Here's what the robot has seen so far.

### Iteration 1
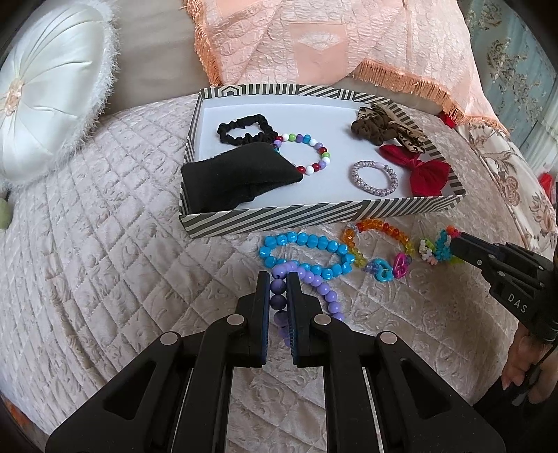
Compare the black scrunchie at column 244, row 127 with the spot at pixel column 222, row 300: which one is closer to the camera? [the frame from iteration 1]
The spot at pixel column 222, row 300

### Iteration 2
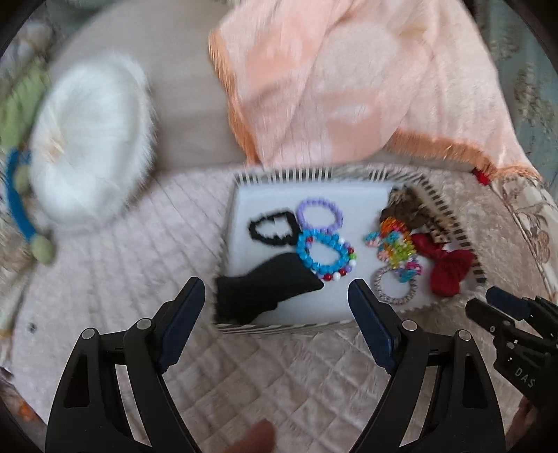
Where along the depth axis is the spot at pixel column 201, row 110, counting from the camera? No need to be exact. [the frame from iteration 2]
About 363 mm
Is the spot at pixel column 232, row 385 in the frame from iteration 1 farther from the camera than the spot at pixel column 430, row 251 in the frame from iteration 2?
No
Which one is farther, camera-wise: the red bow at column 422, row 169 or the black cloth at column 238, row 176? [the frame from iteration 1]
The red bow
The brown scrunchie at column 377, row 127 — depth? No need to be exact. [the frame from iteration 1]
About 251 mm
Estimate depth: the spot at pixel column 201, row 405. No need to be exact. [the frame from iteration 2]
About 143 mm
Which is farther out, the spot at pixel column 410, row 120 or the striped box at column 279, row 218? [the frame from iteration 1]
The spot at pixel column 410, row 120
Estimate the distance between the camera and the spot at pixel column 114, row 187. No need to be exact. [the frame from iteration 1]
About 202 mm
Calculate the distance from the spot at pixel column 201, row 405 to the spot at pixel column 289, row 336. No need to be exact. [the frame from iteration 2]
About 116 mm
